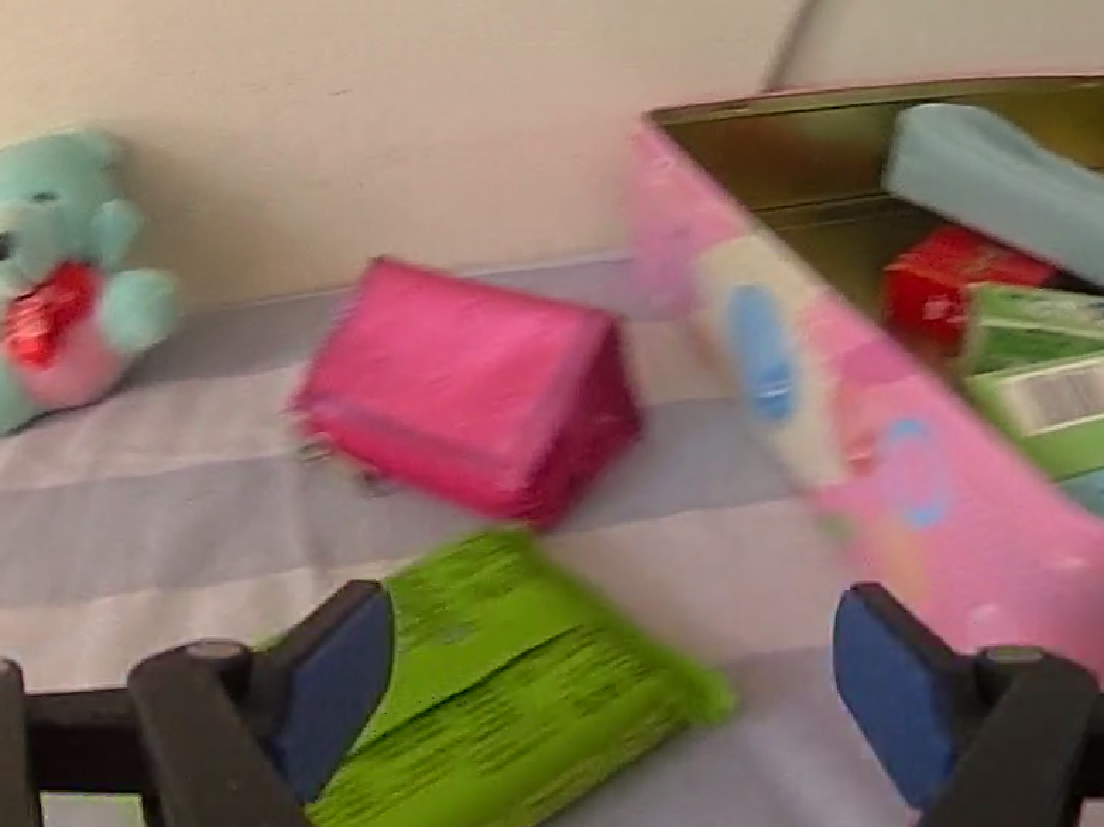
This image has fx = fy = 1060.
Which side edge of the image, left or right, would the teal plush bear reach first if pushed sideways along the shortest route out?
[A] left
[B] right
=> [A] left
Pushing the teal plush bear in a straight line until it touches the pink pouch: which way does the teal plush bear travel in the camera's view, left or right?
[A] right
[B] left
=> [A] right
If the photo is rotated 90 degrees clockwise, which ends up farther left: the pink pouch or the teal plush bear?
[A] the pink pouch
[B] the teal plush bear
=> [A] the pink pouch
